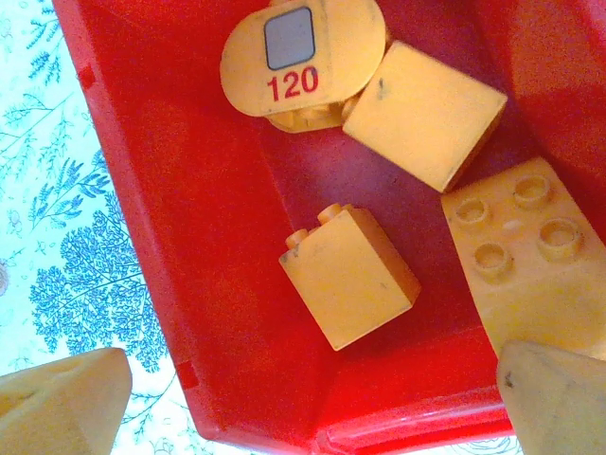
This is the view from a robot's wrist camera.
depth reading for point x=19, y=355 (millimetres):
268
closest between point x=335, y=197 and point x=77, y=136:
point x=335, y=197
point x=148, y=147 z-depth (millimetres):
109
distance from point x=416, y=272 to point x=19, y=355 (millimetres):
293
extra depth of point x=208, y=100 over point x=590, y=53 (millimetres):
81
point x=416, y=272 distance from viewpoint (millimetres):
145
